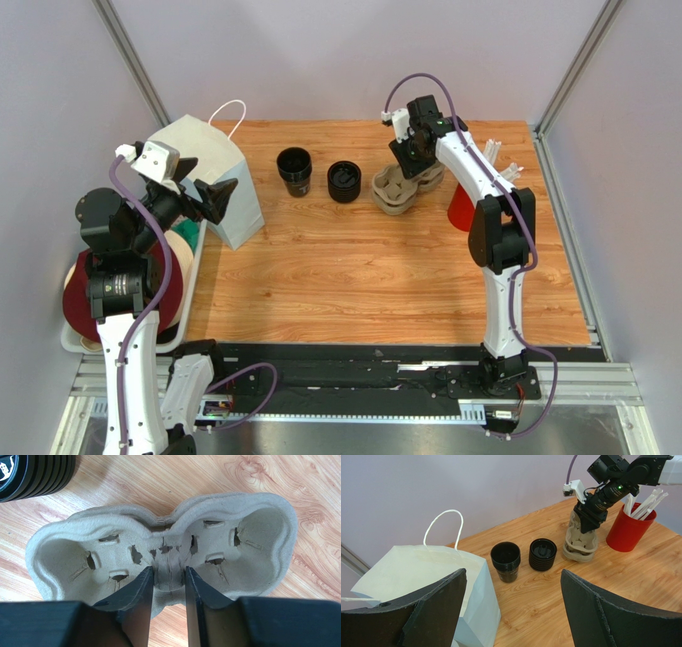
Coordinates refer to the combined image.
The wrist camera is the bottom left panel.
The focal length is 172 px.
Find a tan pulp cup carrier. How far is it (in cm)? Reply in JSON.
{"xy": [256, 535], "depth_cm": 16.1}
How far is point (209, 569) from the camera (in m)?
0.18
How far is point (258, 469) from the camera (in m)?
0.21
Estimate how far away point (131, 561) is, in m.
0.17
